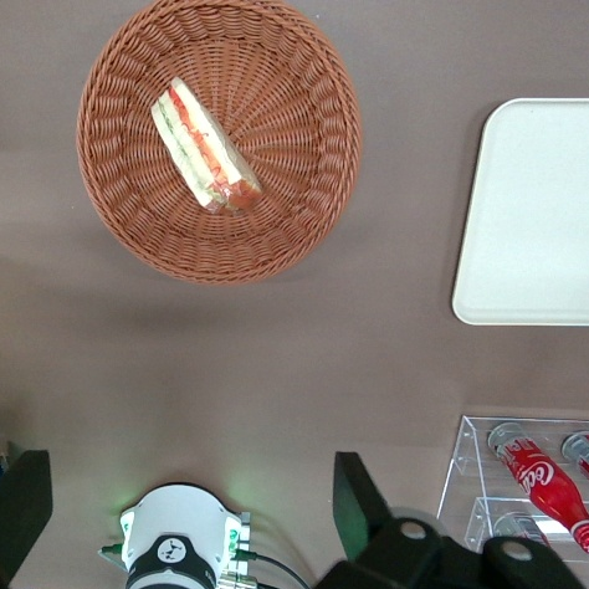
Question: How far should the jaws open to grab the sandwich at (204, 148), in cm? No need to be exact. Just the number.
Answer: 6

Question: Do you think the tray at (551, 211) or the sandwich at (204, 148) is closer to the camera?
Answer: sandwich

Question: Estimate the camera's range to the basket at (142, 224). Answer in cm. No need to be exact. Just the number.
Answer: 56

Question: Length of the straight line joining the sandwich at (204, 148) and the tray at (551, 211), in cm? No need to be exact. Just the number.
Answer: 42

